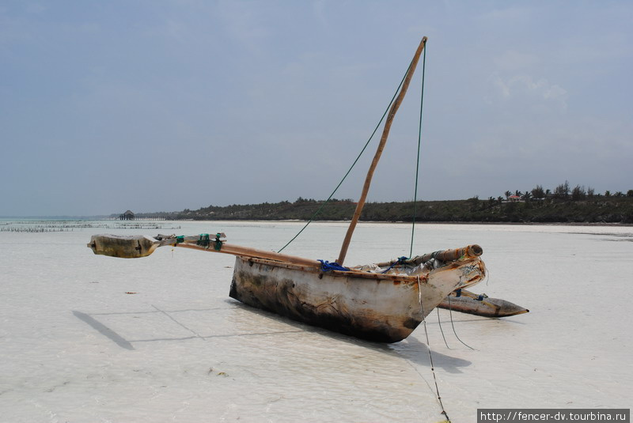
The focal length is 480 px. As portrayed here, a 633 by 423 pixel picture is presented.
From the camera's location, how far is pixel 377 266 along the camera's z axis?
768 centimetres

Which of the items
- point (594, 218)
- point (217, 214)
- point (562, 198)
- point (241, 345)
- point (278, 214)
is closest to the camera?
point (241, 345)

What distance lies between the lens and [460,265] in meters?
4.83

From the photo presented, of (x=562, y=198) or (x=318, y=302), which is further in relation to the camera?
(x=562, y=198)

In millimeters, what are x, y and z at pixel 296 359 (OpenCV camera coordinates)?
(-203, 1491, 4840)

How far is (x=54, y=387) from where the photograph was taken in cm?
390

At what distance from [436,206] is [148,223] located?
31.2 meters

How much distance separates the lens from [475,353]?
5270mm

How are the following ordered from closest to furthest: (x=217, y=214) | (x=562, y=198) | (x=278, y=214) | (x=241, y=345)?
(x=241, y=345) < (x=562, y=198) < (x=278, y=214) < (x=217, y=214)

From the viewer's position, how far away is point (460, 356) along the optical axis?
5105mm

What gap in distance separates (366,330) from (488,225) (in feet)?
100

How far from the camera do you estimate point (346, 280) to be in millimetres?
5691

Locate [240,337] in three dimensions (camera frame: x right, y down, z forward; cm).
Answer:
(-90, 150, 573)

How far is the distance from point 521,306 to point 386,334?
10.9ft

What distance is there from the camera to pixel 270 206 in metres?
66.8

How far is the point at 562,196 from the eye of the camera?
138 feet

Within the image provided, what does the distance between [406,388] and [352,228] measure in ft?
12.8

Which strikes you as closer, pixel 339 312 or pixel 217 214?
pixel 339 312

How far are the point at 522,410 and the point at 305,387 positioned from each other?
1.70 meters

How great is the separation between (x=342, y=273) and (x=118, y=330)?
282 centimetres

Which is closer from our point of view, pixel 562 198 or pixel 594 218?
pixel 594 218

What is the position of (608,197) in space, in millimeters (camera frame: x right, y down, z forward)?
(25586, -1250, 42156)

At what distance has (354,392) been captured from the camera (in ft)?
12.8
